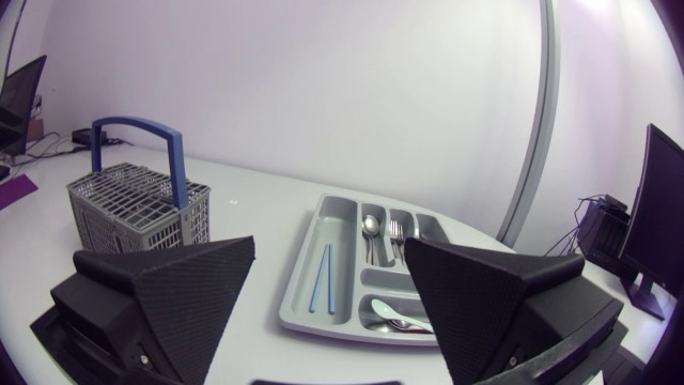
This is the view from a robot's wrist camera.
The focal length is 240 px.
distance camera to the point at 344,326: 0.236 metres
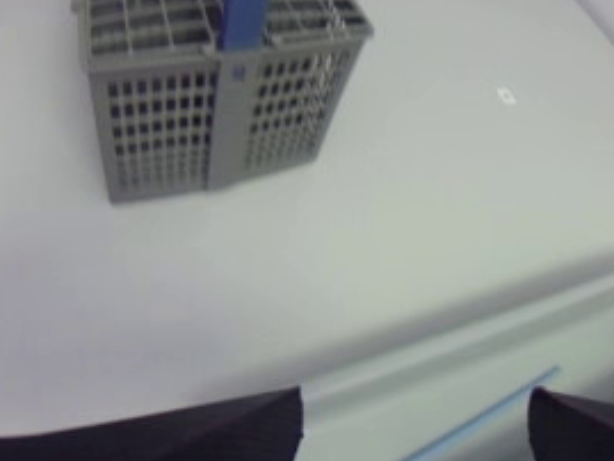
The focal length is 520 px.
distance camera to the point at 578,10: 0.601 metres
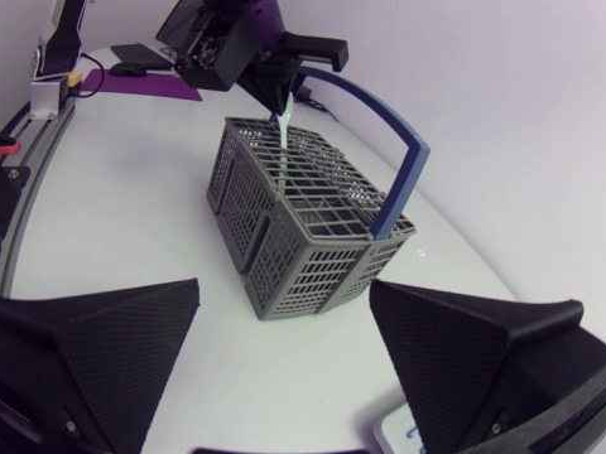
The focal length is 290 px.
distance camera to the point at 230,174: 0.312 metres
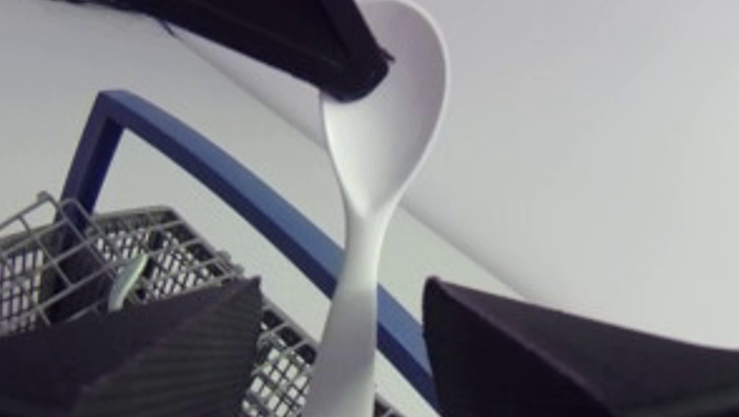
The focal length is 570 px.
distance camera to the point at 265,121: 0.825 metres
